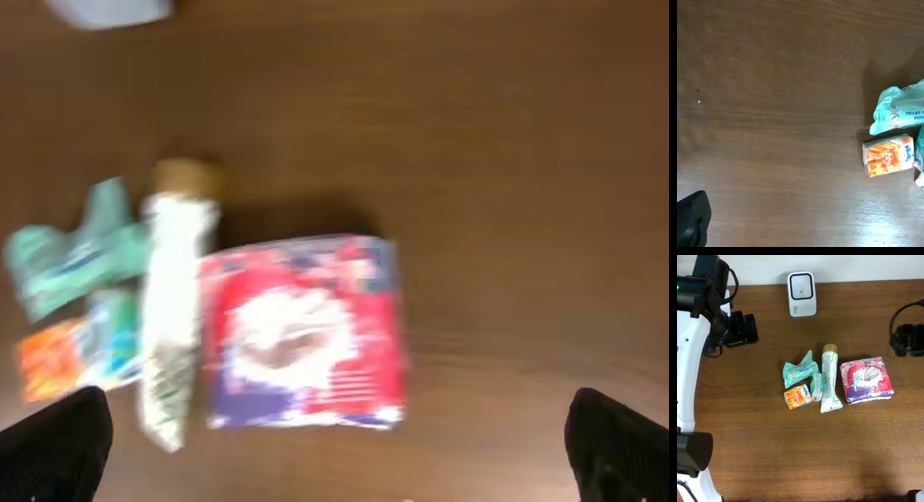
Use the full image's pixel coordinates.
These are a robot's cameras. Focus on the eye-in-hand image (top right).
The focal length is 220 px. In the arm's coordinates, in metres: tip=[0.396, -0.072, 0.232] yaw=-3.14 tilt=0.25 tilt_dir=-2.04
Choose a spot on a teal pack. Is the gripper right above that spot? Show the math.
Teal pack: pixel (910, 103)
Where the gripper would land: (801, 108)
Gap right in the picture ≈ 0.151 m
Gap up in the picture ≈ 0.014 m
Picture right, in the arm's axes = (cos(yaw), sin(yaw)) = (cos(-3.14), sin(-3.14)) = (-1.000, -0.002)
Picture up, in the arm's axes = (-sin(yaw), cos(yaw)) = (0.002, -1.000)
Move = gap right × picture right + gap up × picture up = 0.151 × (-1.000, -0.002) + 0.014 × (0.002, -1.000) = (-0.151, -0.014) m
New position = tip + move = (0.396, -0.072) + (-0.151, -0.014) = (0.245, -0.086) m
Distance to move = √((-0.151)² + (-0.014)²) = 0.152 m
Lined up (within 0.02 m)? 0.152 ≥ 0.02, so no
